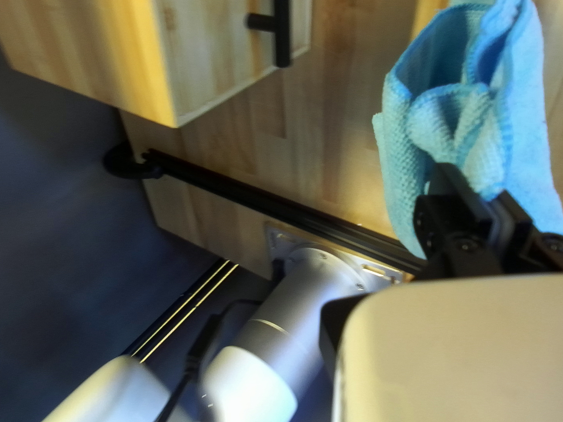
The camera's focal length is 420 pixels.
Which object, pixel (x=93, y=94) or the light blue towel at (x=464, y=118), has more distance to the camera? Pixel (x=93, y=94) is the more distant one.
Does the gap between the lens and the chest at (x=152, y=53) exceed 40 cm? no
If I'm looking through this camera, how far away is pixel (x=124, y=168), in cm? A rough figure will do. 59 cm.
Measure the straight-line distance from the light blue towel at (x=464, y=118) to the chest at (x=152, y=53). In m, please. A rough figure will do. My estimate is 0.17 m.
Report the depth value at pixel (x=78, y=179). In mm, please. Roughly 608 mm.
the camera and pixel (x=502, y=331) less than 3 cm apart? no
